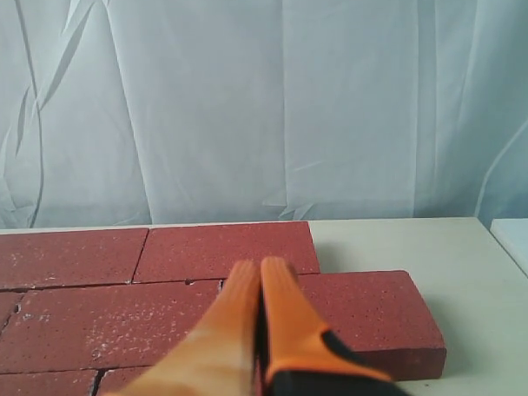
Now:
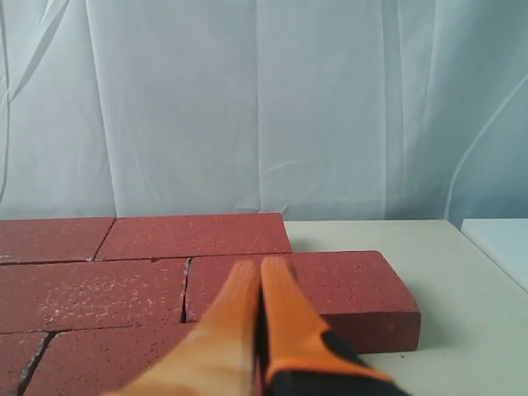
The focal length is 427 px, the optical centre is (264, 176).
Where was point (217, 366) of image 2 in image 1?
on the gripper
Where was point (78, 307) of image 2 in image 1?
[122, 341]
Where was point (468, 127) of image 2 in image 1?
[505, 125]
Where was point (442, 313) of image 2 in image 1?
[467, 334]
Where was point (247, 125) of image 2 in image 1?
[274, 128]
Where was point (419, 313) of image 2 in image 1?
[444, 349]
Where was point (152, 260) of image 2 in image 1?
[186, 282]
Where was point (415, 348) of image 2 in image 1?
[439, 377]
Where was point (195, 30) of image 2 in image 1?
[220, 35]
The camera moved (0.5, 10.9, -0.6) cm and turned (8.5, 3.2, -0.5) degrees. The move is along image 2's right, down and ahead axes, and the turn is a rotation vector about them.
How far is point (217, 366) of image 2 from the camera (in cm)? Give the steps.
Match in image 1: it moves with the camera, so can't triangulate
Depth ≈ 6.8 cm
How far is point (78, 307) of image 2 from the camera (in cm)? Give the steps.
Match in image 1: (122, 341)
Lens distortion: small
Corrected for the turn = (122, 341) rotated by (-8.5, -3.2, 0.5) degrees = (81, 422)
Disparity in y = 422 - 307 = 115 px
Pixels from centre = 422 - 176 = 246 px
Depth = (focal length × move down - pixels from centre × move ahead) / disparity = (427 × 10.9 - 246 × (-0.6)) / 115 = (4654.3 - (-147.6)) / 115 = 4801.9 / 115 = 41.8 cm
